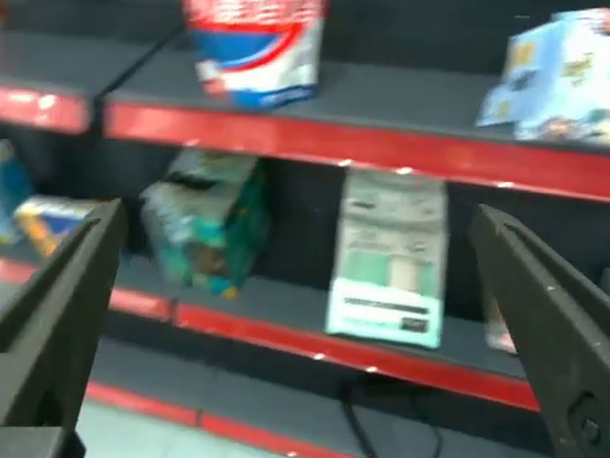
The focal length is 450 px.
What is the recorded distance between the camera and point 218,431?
0.956 metres

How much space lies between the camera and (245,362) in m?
1.024

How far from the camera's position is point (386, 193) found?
766mm

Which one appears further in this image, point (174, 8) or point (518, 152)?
point (174, 8)

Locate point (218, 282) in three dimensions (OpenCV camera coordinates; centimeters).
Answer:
(-14.6, 8.9, 72.9)

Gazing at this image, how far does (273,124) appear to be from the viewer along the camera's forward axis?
0.463 meters

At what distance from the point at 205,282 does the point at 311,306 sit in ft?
0.599

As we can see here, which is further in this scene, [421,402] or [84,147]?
[421,402]

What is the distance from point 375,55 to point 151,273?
20.04 inches

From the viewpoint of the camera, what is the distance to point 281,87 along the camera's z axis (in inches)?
18.26

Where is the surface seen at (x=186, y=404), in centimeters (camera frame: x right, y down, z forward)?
(-25.9, 38.2, 94.1)

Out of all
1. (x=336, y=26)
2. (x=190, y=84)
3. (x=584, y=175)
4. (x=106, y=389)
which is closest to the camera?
(x=584, y=175)

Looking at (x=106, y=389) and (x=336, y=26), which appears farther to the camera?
(x=106, y=389)

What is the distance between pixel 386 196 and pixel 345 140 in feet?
1.058

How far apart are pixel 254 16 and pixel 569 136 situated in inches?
12.15

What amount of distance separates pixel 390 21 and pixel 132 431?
0.970m

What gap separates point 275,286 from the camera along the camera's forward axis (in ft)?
2.540

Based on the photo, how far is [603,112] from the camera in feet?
1.303

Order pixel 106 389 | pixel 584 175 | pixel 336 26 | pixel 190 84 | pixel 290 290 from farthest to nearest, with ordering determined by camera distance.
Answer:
1. pixel 106 389
2. pixel 290 290
3. pixel 336 26
4. pixel 190 84
5. pixel 584 175

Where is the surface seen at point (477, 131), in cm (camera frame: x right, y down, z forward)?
(16.3, -9.3, 44.4)

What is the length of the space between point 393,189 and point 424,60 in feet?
0.842

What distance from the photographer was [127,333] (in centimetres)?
104.7

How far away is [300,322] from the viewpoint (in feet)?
2.375
